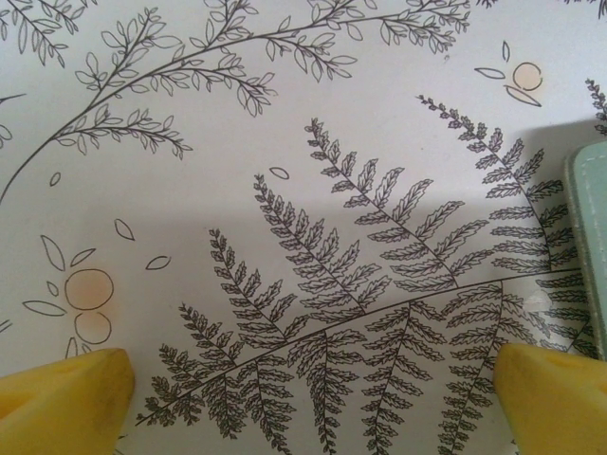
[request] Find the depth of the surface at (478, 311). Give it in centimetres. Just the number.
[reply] 9.5
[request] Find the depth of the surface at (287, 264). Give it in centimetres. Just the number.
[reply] 9.5
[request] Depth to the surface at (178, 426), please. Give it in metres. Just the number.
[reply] 0.096
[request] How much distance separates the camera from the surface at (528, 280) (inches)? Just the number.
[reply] 3.7
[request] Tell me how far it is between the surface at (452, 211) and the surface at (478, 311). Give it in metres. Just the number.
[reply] 0.027
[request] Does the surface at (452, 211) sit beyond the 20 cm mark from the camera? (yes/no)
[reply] No.
